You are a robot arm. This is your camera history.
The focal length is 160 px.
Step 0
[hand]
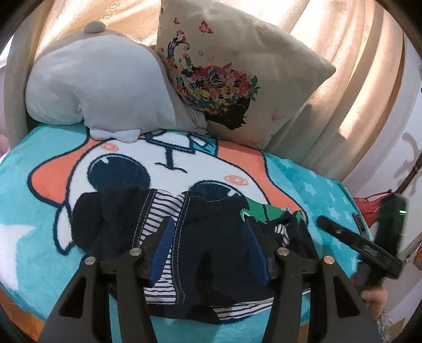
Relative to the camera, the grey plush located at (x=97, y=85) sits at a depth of 18.4 centimetres.
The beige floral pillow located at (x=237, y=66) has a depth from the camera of 22.1 centimetres.
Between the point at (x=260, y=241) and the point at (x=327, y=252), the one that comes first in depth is the point at (x=260, y=241).
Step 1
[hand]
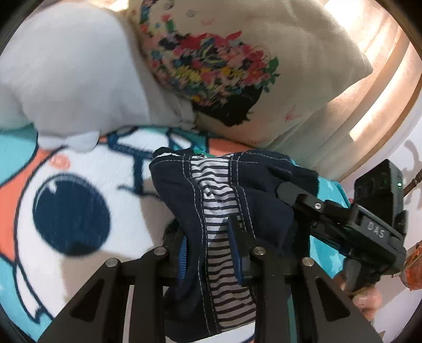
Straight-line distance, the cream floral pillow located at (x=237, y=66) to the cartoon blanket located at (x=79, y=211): 22.8 centimetres.
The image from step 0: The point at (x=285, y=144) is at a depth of 44.6 centimetres.
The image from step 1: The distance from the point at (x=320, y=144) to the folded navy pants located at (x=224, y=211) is 40.3 centimetres.
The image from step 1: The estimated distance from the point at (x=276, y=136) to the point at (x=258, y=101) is 11.6 centimetres.
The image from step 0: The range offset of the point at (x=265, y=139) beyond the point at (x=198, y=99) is 9.8 centimetres.
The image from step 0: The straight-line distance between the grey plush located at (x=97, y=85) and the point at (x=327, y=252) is 52.2 centimetres.
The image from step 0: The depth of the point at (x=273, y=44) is 18.8 centimetres.
